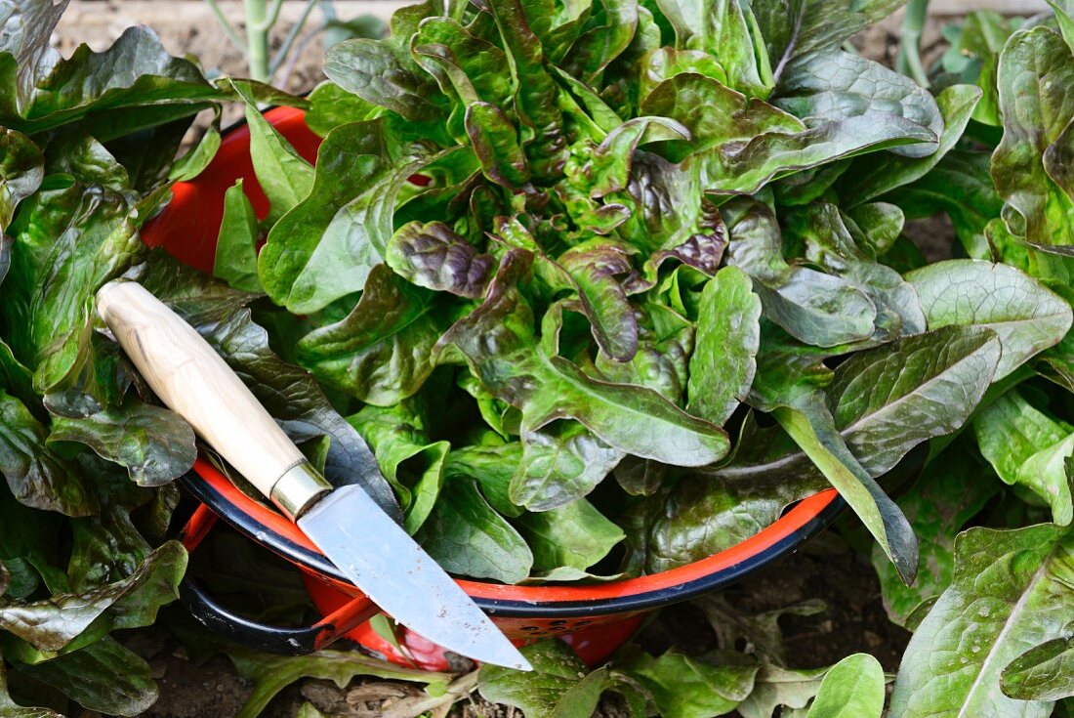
I need the actual distance from the black rim near (528, 607) to the wooden knife handle near (206, 394), not the on-screen one. (in centimeters) 13.5 cm.
camera to the knife distance pls
(in centimeters) 60.4 cm.
Guess how far the wooden knife handle near (206, 394) is from the lens. (in centimeters) 61.0 cm.
Is pixel (122, 137) nearer the camera than the salad leaf near (569, 386), or is it the reverse? The salad leaf near (569, 386).
How far away from the viewer does the black handle on colander near (253, 628) sit in centimeters? 64.5 cm.
Along the viewing direction, how far away is the black rim in centimeters? 62.0 cm.
